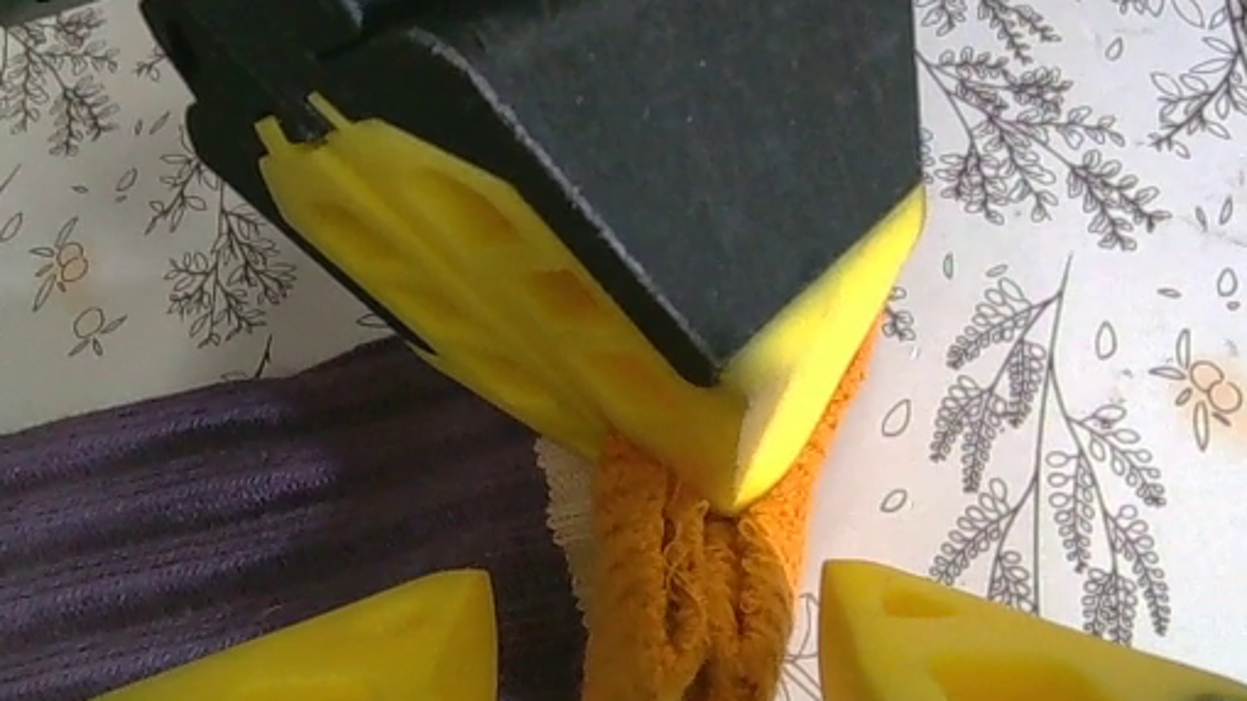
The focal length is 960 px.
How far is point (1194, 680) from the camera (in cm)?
6.6
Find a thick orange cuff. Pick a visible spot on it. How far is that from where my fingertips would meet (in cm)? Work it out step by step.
Where the fingertips would meet: at (649, 613), depth ≈ 9.4 cm
Thick orange cuff: at (672, 616), depth ≈ 9.1 cm
Ahead = object depth − fingertip depth = 9.1 − 9.4 = -0.3 cm
Right of the fingertips ≈ 0.2 cm
Down from the fingertips ≈ -0.1 cm
Total distance = √(ahead² + right² + down²) = √((-0.3)² + 0.2² + (-0.1)²) = 0.4 cm
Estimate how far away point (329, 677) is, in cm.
7.2
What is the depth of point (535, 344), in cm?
9.5
